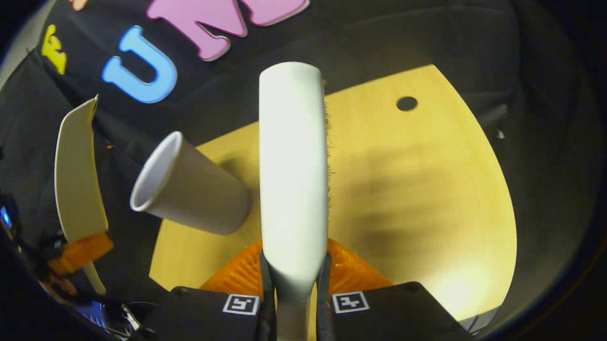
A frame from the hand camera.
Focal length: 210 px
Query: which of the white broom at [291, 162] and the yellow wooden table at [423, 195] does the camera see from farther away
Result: The yellow wooden table.
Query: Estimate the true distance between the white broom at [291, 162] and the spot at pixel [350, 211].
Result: About 0.270 m.
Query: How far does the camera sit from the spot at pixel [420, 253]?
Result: About 0.246 m.
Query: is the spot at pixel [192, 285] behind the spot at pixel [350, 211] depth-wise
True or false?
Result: True.
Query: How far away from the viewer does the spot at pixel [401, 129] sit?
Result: About 0.386 m.
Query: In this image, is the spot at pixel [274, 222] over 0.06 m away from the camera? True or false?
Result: True.
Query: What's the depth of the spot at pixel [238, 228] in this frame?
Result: About 0.452 m.
